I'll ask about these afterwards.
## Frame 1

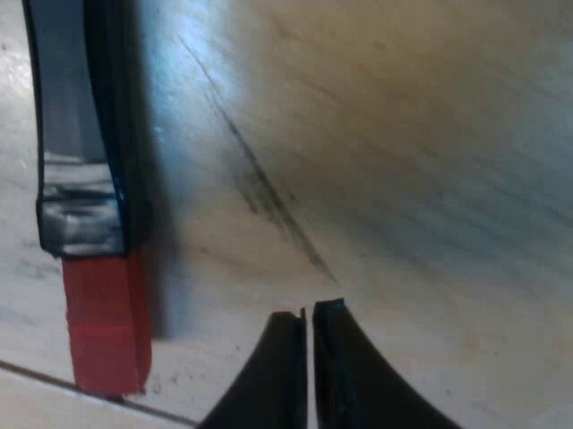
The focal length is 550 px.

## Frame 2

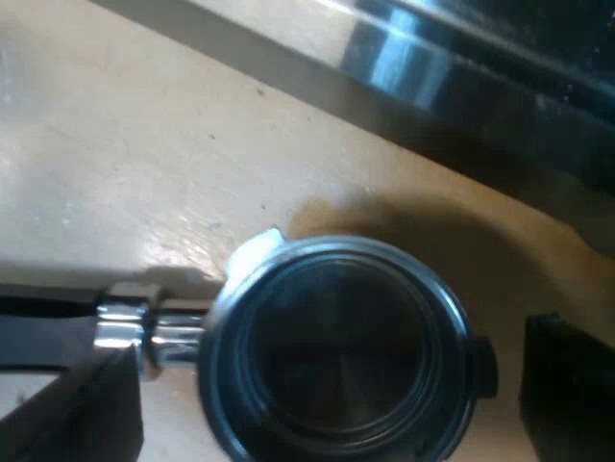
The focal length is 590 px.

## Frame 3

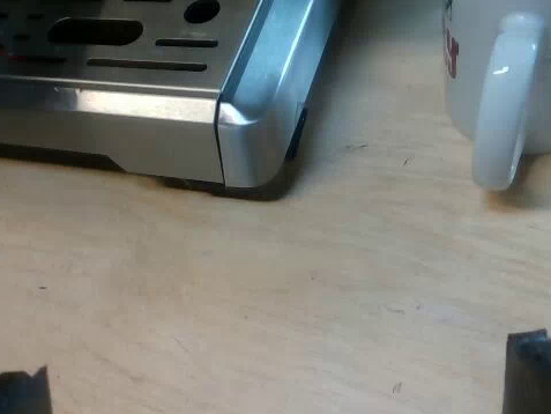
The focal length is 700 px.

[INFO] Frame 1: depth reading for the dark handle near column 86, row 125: 14.5 centimetres
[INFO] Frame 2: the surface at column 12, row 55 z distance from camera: 16.6 centimetres
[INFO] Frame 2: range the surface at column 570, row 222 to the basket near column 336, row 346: 7.4 centimetres
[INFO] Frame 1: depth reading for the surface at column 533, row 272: 19.1 centimetres
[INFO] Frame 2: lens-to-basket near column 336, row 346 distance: 11.1 centimetres
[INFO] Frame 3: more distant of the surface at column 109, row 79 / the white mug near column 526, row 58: The surface at column 109, row 79
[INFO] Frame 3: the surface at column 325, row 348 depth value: 30.3 centimetres
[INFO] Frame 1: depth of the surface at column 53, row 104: 14.3 centimetres
